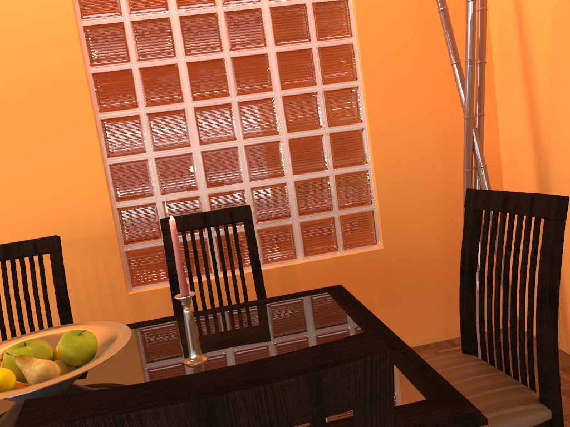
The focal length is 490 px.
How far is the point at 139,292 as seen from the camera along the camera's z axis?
1995 mm

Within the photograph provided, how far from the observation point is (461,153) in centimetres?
215

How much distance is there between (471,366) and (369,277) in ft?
3.42

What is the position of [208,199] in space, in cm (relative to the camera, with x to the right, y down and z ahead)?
(-31, -6, 201)

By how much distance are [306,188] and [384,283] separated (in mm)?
546

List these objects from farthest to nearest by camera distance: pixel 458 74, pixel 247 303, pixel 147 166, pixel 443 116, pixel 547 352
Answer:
1. pixel 443 116
2. pixel 147 166
3. pixel 458 74
4. pixel 247 303
5. pixel 547 352

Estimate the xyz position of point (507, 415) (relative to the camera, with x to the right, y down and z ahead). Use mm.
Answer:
(416, 378, 922)

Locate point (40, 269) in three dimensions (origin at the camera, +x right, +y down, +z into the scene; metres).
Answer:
(-0.72, 0.17, 1.45)

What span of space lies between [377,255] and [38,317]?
1327 mm

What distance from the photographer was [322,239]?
211cm

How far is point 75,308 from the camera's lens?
1960 millimetres

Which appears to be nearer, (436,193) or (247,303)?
(247,303)

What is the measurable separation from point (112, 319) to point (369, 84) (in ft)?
4.68

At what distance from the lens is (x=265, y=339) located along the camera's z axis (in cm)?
102

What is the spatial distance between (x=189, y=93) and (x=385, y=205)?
3.07 feet

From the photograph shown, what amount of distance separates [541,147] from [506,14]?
22.2 inches

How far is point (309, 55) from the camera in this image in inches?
79.6

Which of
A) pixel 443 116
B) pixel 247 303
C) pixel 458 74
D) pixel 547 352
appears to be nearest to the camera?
pixel 547 352

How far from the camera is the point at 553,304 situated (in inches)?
36.8

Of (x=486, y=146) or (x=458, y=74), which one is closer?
(x=458, y=74)

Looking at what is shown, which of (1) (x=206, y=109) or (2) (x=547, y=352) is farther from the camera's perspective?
(1) (x=206, y=109)

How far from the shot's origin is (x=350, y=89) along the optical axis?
2059 mm

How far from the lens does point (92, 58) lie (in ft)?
6.19
